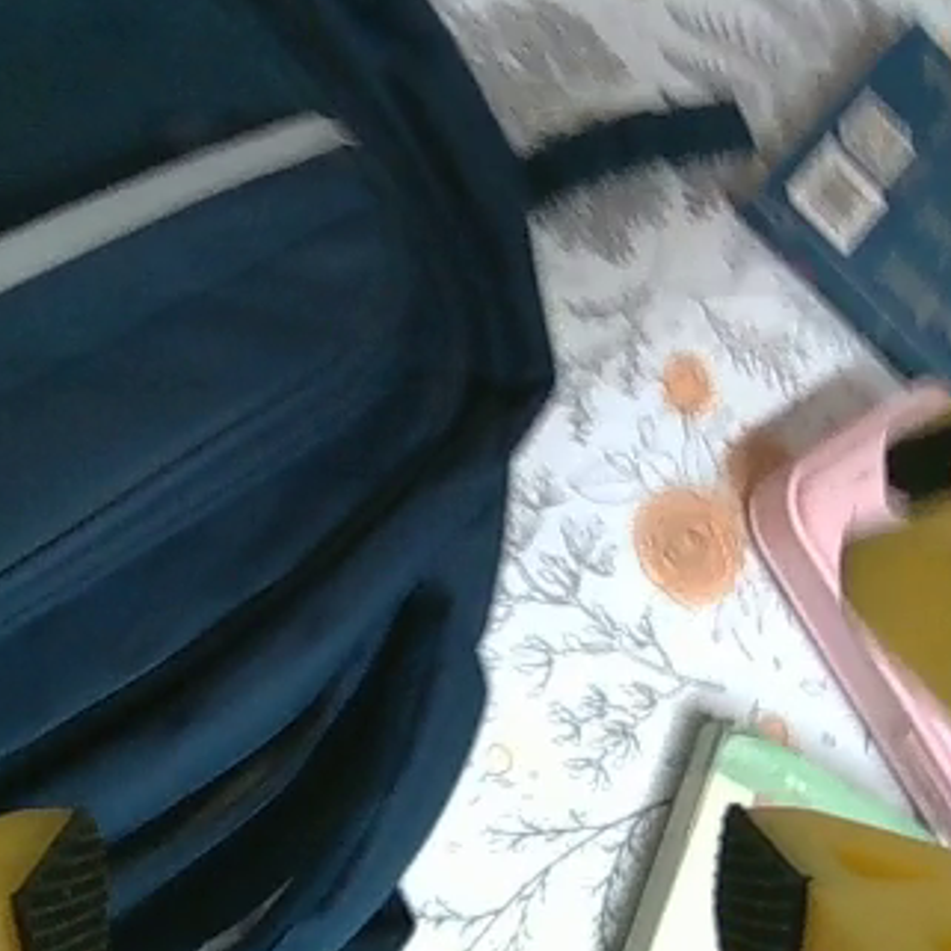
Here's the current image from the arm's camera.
Q1. Left or right in the image: which way should the dark book near (916, 208) be moved to line up with the gripper?
A1. left

Q2. Assess: does a 27 in forward motion of the gripper leave the fingertips short of the dark book near (916, 208)? Yes or no?
A2. no

